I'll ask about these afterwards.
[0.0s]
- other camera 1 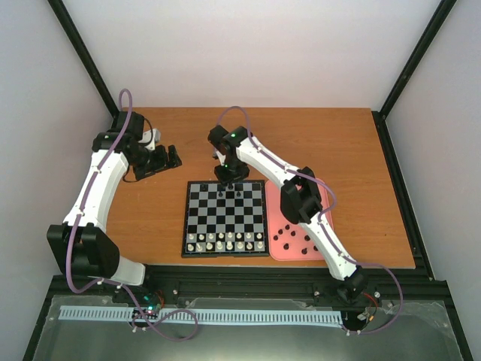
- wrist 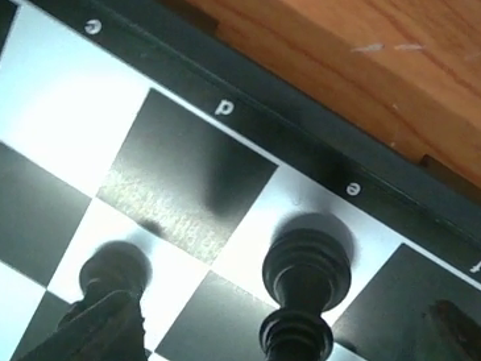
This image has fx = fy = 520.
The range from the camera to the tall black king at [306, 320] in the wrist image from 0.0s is 9.5 cm.
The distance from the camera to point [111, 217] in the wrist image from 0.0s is 12.4 cm.
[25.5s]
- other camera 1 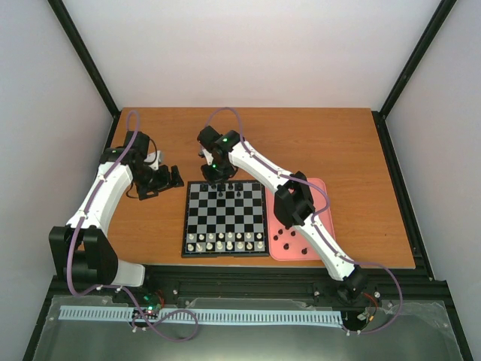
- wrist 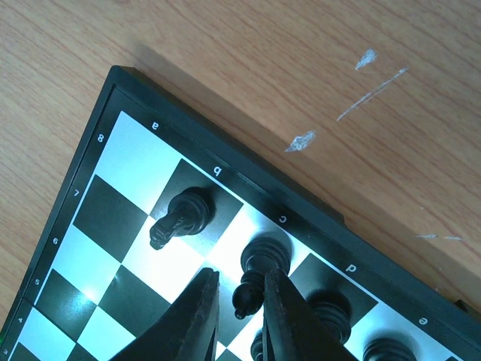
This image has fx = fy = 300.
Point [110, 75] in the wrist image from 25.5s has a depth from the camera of 12.1 cm.
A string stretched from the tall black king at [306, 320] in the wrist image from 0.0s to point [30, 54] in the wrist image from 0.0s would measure 7.9 cm.
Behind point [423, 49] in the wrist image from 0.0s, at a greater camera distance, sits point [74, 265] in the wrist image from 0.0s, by 2.3 cm.
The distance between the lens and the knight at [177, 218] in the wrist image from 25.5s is 10.0 cm.
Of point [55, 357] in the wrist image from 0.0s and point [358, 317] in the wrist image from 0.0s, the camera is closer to point [55, 357] in the wrist image from 0.0s.
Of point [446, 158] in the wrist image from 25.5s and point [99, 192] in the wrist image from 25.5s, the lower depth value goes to point [446, 158] in the wrist image from 25.5s.
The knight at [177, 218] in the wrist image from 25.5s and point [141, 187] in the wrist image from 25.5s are 3.7 cm apart.
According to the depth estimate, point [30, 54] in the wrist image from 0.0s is 11.1 cm from the camera.
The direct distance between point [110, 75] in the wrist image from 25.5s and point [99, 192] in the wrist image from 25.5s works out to 5.2 cm.
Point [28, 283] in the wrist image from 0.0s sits 13.8 cm from the camera.
